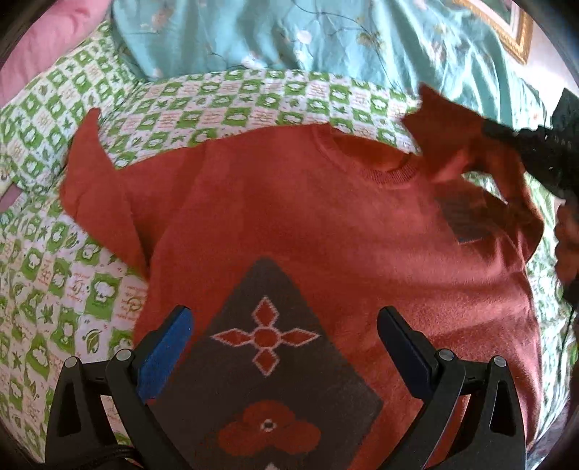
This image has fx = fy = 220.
The image puts the spot at pixel (180, 334) at a depth of 90 mm.
The real-world distance between the spot at pixel (180, 334) and the spot at pixel (357, 406) is approximately 141 mm.
The distance between the lens and the spot at pixel (282, 167) is 259 mm.
The z-distance from the camera to the spot at pixel (315, 429) is 122 mm.
The spot at pixel (335, 155) lies at roughly 290 mm from the camera.
